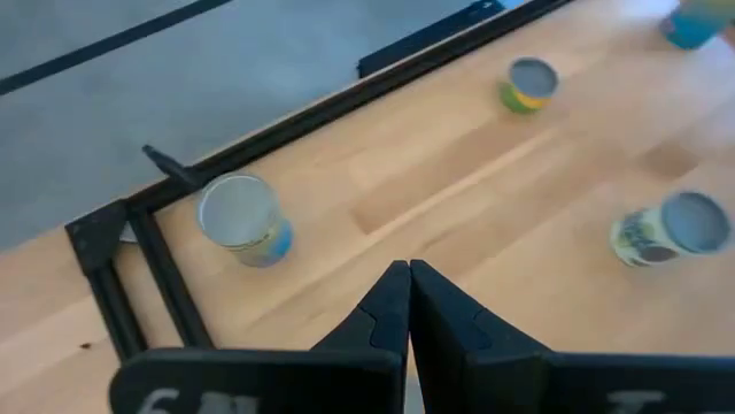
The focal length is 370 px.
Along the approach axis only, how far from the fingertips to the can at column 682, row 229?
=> Looks like 23.7 cm.
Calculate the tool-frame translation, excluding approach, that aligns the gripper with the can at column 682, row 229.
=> It's 29.4 cm right and 8.4 cm down.
